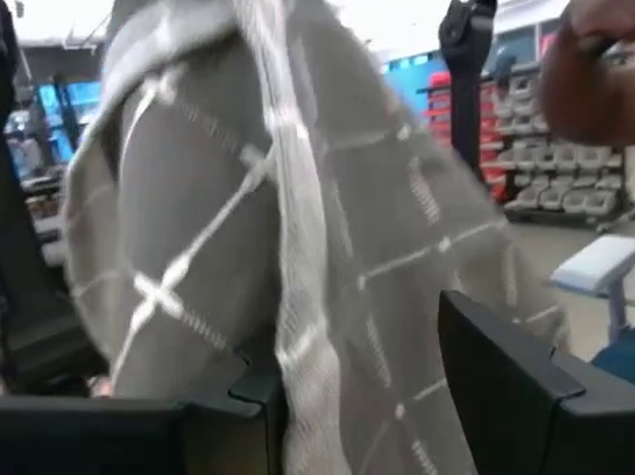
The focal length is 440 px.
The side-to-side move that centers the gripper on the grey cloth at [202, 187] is 4.0 cm to the left.
